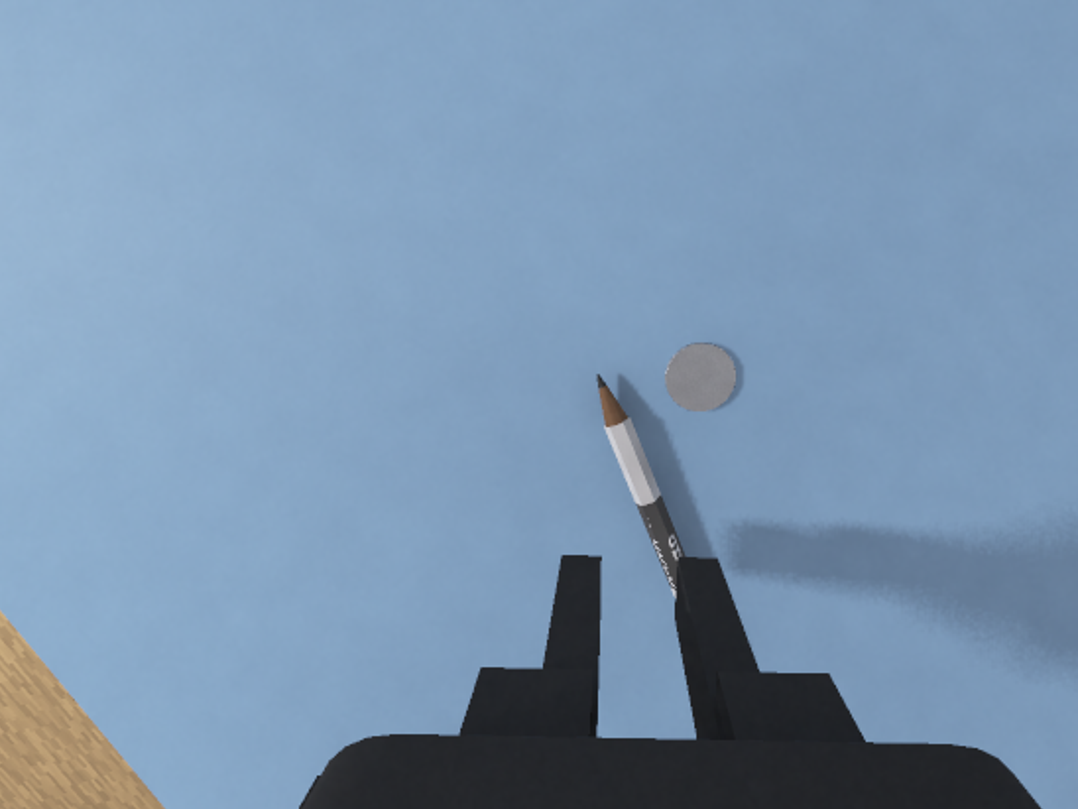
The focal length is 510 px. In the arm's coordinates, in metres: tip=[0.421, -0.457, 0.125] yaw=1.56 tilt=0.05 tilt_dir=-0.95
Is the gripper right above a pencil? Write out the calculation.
Pencil: at (642, 483)
Going straight down, the gripper lands at: (636, 525)
Offset right in the picture ~ 0.001 m
Offset up in the picture ~ 0.021 m
Picture right, in the arm's axes = (cos(yaw), sin(yaw)) = (cos(1.56), sin(1.56)) = (0.011, 1.000)
Picture up, in the arm's axes = (-sin(yaw), cos(yaw)) = (-1.000, 0.011)
Move = offset right * picture right + offset up * picture up = 0.001 * (0.011, 1.000) + 0.021 * (-1.000, 0.011) = (-0.021, 0.001) m
New position = tip + move = (0.421, -0.457) + (-0.021, 0.001) = (0.400, -0.456) m
Distance to move = sqrt((-0.021)**2 + 0.001**2) = 0.021 m
Lined up (within 0.02 m)? 0.021 >= 0.02, so no
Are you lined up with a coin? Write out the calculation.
Coin: at (701, 376)
Going straight down, the gripper lands at: (636, 525)
Offset right in the picture ~ 0.019 m
Offset up in the picture ~ 0.056 m
Picture right, in the arm's axes = (cos(yaw), sin(yaw)) = (cos(1.56), sin(1.56)) = (0.011, 1.000)
Picture up, in the arm's axes = (-sin(yaw), cos(yaw)) = (-1.000, 0.011)
Move = offset right * picture right + offset up * picture up = 0.019 * (0.011, 1.000) + 0.056 * (-1.000, 0.011) = (-0.056, 0.020) m
New position = tip + move = (0.421, -0.457) + (-0.056, 0.020) = (0.365, -0.437) m
Distance to move = sqrt((-0.056)**2 + 0.020**2) = 0.059 m
Lined up (within 0.02 m)? 0.059 >= 0.02, so no
